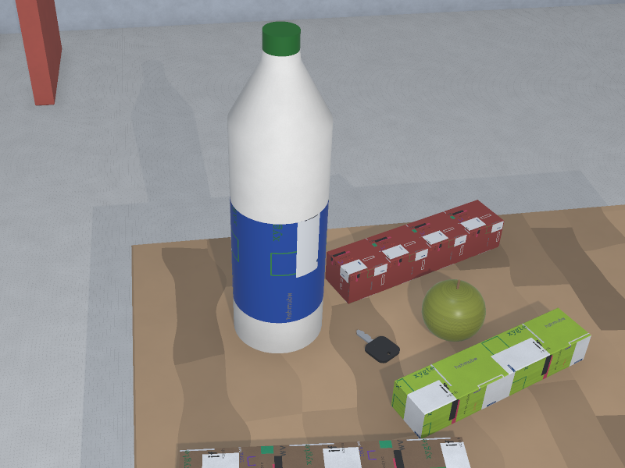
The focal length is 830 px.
What distance separates the bottle near column 279, row 197 from the camera?
roughly 68.4 cm

Measure the key near column 380, row 347 to the point at column 436, row 299, straight line.
roughly 7.2 cm

How far back is the point at column 33, row 129 relative to the key near column 380, row 347, as seen by the camera?
roughly 163.6 cm

Guess how far the point at column 93, row 355 is from the lens.
roughly 172.5 cm

